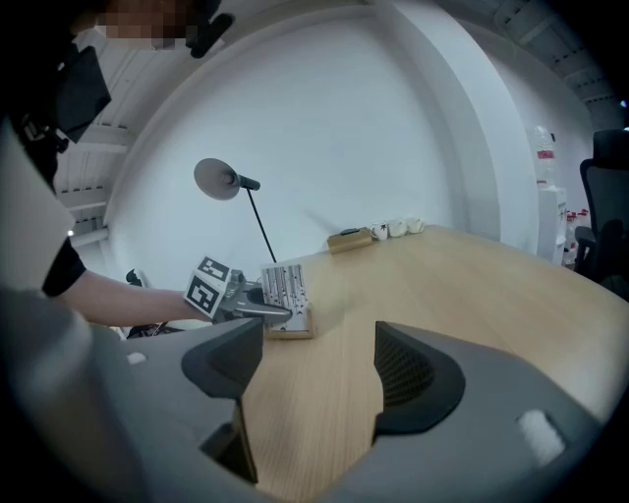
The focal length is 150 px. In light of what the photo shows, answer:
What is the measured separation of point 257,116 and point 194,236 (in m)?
1.06

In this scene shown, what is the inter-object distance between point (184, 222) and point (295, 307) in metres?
1.43

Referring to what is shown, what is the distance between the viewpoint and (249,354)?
71 millimetres

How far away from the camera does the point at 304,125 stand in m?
0.73

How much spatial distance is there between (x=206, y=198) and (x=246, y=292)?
3.570ft

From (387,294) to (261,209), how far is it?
0.86 metres

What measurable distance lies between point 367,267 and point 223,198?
1.783 feet

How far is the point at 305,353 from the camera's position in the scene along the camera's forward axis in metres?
0.23

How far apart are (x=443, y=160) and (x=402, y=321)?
981 mm

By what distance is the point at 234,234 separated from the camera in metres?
0.99

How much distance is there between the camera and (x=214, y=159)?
32.6 centimetres

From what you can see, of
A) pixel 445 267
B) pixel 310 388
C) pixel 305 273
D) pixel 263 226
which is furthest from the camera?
pixel 263 226

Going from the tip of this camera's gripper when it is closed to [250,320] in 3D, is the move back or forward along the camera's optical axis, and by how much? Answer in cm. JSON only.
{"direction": "back", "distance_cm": 2.2}

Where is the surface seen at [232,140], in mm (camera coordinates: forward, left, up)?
(811, 574, 751)

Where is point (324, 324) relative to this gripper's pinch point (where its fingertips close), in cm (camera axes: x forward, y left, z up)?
(18.3, -2.6, -10.3)

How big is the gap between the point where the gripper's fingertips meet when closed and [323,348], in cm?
17.3

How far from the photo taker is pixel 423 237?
601mm

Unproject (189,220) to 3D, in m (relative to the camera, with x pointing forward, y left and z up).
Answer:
(1.043, 1.090, 0.252)

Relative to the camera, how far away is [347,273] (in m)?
0.50

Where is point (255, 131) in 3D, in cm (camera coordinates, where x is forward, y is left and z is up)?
(77.3, 39.3, 76.9)

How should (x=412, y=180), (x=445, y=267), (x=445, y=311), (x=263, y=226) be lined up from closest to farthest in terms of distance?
1. (x=445, y=311)
2. (x=445, y=267)
3. (x=412, y=180)
4. (x=263, y=226)

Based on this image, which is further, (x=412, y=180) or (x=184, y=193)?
(x=184, y=193)

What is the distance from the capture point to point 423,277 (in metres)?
0.33

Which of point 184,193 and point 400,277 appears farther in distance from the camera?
point 184,193

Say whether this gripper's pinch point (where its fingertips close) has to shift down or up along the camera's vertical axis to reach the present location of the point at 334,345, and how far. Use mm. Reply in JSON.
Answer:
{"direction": "down", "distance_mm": 112}

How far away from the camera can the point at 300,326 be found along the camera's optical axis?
26.0 cm
